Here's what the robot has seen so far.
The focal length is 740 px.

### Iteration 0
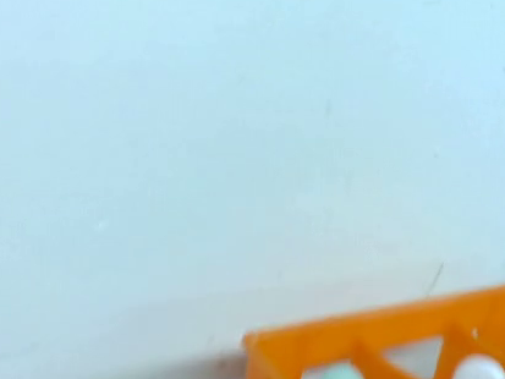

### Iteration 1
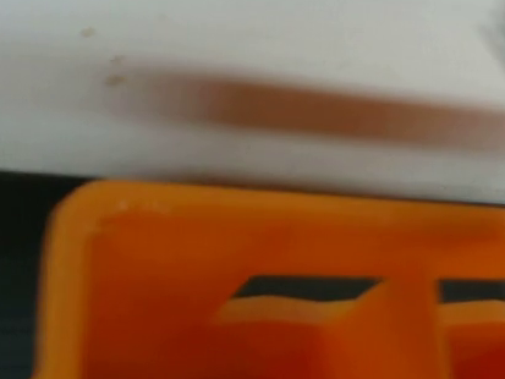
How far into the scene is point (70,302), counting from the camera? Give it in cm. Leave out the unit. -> 11.6
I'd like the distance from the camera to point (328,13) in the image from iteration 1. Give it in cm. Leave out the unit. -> 19.4
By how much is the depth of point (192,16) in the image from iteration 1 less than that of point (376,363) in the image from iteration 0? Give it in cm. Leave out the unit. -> 19.1
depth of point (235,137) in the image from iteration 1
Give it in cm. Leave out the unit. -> 25.4
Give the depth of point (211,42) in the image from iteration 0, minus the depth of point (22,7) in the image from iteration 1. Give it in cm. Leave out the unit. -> 17.0
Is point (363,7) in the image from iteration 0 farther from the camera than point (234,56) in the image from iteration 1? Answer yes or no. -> yes
